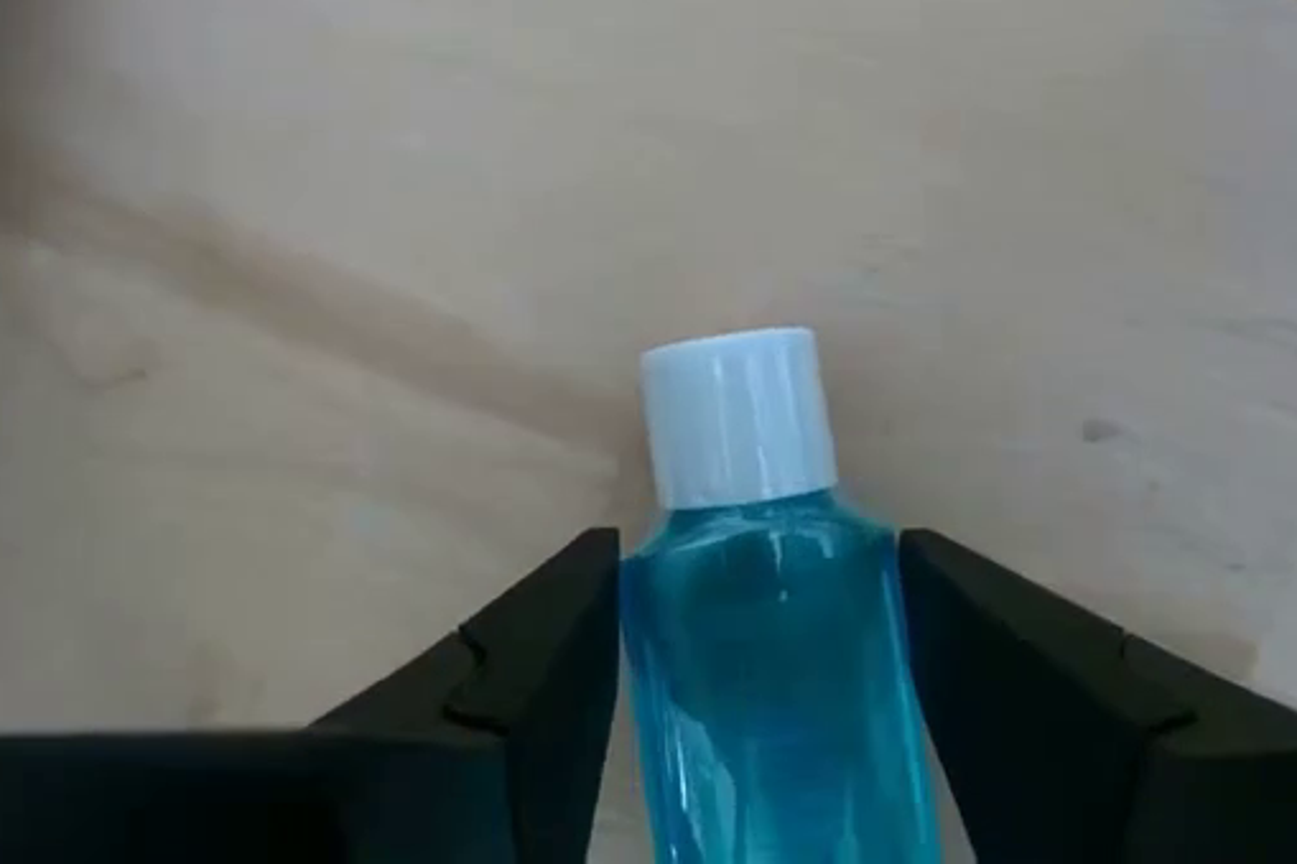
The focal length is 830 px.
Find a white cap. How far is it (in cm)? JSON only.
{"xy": [740, 439], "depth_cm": 9.8}
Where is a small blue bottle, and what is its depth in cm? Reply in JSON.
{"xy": [786, 776], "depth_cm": 9.5}
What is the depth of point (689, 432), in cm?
10.0
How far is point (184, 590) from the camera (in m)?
0.125
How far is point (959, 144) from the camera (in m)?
0.115
